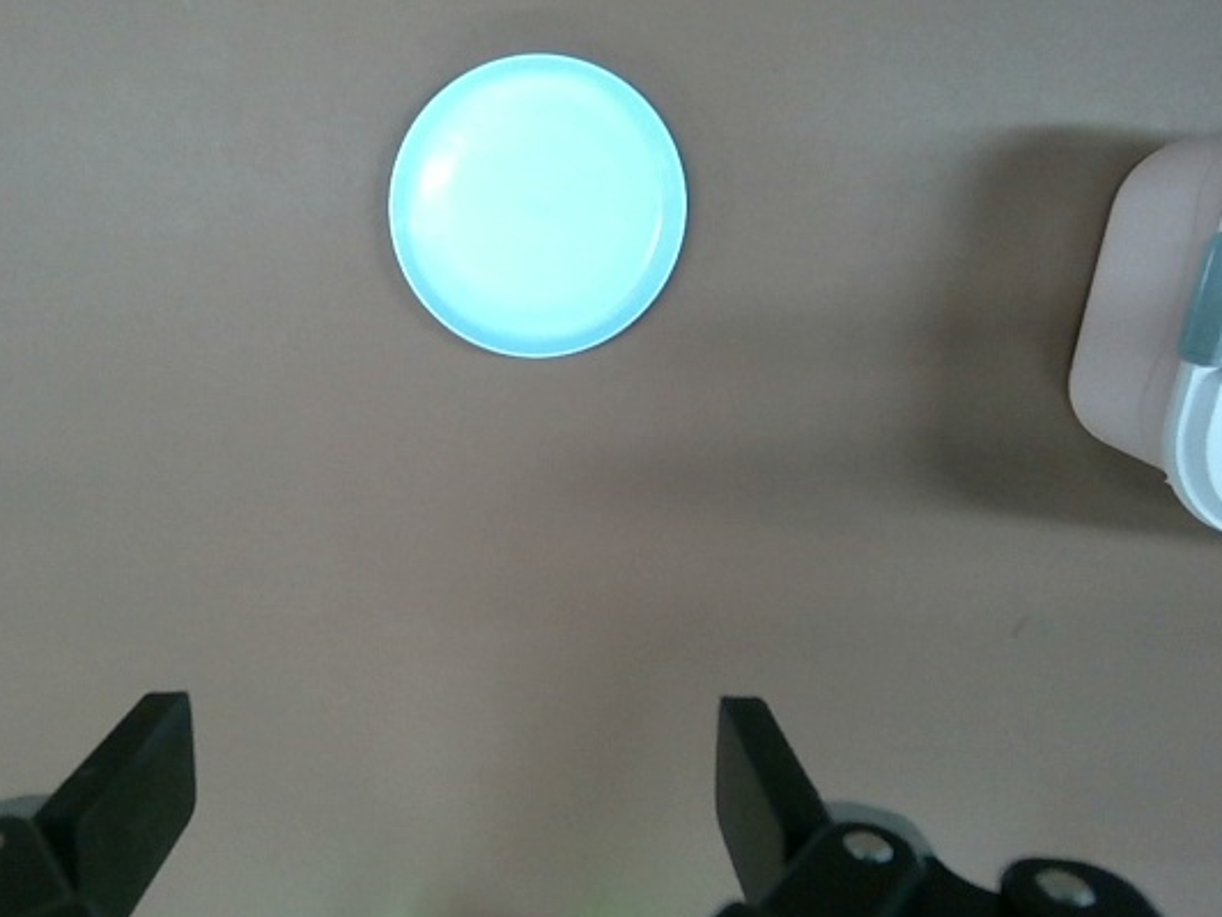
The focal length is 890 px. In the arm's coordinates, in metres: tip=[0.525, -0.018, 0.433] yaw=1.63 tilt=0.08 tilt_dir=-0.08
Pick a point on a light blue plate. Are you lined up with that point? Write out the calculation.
Light blue plate: pixel (538, 203)
Spot straight below the gripper: (502, 393)
Offset right in the picture ≈ 0.025 m
Offset up in the picture ≈ 0.123 m
Picture right, in the arm's axes = (cos(yaw), sin(yaw)) = (cos(1.63), sin(1.63)) = (-0.059, 0.998)
Picture up, in the arm's axes = (-sin(yaw), cos(yaw)) = (-0.998, -0.059)
Move = offset right * picture right + offset up * picture up = 0.025 * (-0.059, 0.998) + 0.123 * (-0.998, -0.059) = (-0.124, 0.018) m
Target = tip + move = (0.525, -0.018) + (-0.124, 0.018) = (0.401, 0.000) m
Length of the move = sqrt((-0.124)^2 + 0.018^2) = 0.125 m
Lined up (within 0.02 m)? 0.125 >= 0.02, so no
